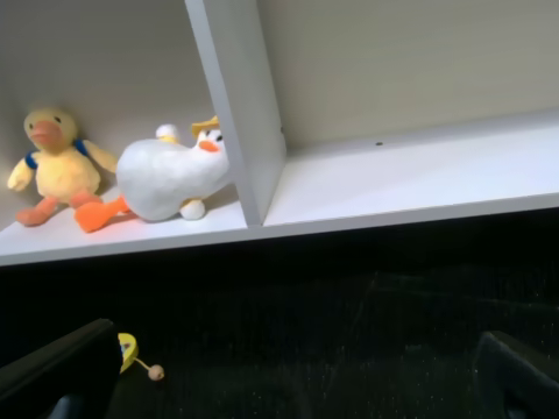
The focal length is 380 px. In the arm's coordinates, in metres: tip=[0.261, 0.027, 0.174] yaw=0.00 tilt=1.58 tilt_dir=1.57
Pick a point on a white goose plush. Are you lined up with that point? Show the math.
White goose plush: at (170, 175)
Where the gripper would land if it went straight down: below the picture
Offset right in the picture ≈ -0.129 m
Offset up in the picture ≈ 0.237 m
Picture right, in the arm's axes = (cos(yaw), sin(yaw)) = (cos(0.00), sin(0.00)) = (1.000, 0.000)
Picture up, in the arm's axes = (-sin(yaw), cos(yaw)) = (0.000, 1.000)
Move = offset right × picture right + offset up × picture up = -0.129 × (1.000, 0.000) + 0.237 × (0.000, 1.000) = (-0.129, 0.237) m
New position = tip + move = (0.261, 0.027) + (-0.129, 0.237) = (0.132, 0.264) m
Length of the move = √((-0.129)² + 0.237²) = 0.270 m
Lined up (within 0.02 m)? 0.270 ≥ 0.02, so no
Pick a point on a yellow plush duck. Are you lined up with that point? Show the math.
Yellow plush duck: at (66, 178)
Where the gripper would land if it went straight down: below the picture
Offset right in the picture ≈ -0.281 m
Offset up in the picture ≈ 0.313 m
Picture right, in the arm's axes = (cos(yaw), sin(yaw)) = (cos(0.00), sin(0.00)) = (1.000, 0.000)
Picture up, in the arm's axes = (-sin(yaw), cos(yaw)) = (0.000, 1.000)
Move = offset right × picture right + offset up × picture up = -0.281 × (1.000, 0.000) + 0.313 × (0.000, 1.000) = (-0.281, 0.313) m
New position = tip + move = (0.261, 0.027) + (-0.281, 0.313) = (-0.020, 0.340) m
Length of the move = √((-0.281)² + 0.313²) = 0.421 m
Lined up (within 0.02 m)? 0.421 ≥ 0.02, so no
